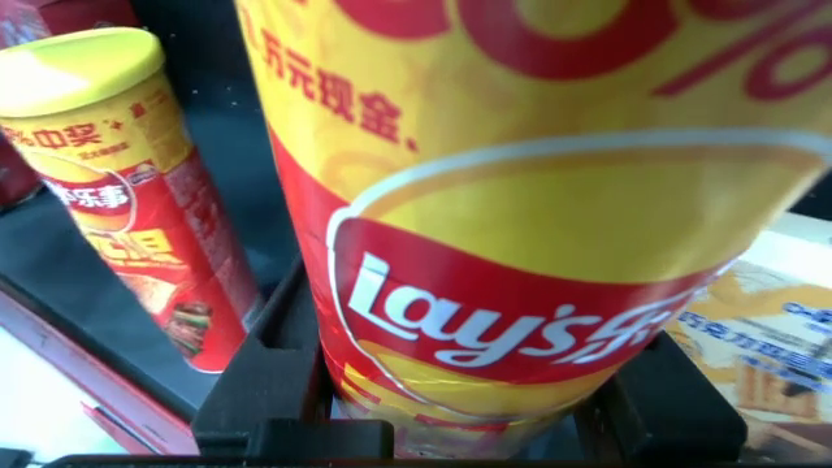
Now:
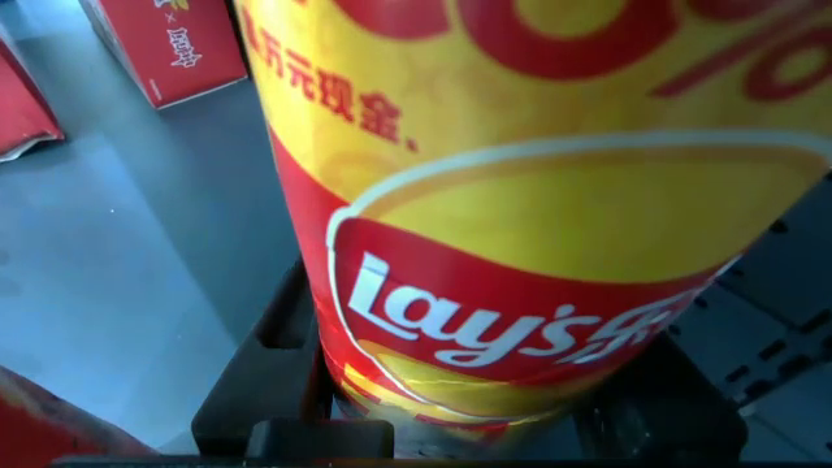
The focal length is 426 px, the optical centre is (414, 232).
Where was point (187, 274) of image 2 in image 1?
hidden
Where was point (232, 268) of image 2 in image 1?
[238, 232]
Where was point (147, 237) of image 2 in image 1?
hidden
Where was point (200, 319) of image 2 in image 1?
hidden
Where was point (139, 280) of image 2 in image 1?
hidden
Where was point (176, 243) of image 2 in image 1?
hidden
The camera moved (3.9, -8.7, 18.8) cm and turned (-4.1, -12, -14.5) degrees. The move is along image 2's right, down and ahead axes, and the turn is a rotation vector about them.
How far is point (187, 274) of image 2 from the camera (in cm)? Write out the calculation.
Same point in image 1: hidden, so can't triangulate
Depth by eye ≈ 26.6 cm
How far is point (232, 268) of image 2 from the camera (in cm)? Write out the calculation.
Same point in image 1: (238, 232)
Lens distortion: small
Without the rotation = (238, 232) rotated by (4.1, 12, 14.5) degrees = (343, 172)
Disparity in x = 343 - 232 = 111 px
Pixels from centre = 343 - 414 = -71 px
Depth = (focal length * move right - pixels from centre * move ahead) / disparity = (426 * 3.9 - (-71) * 18.8) / 111 = (1661.4 - (-1334.8)) / 111 = 2996.2 / 111 = 27.0 cm
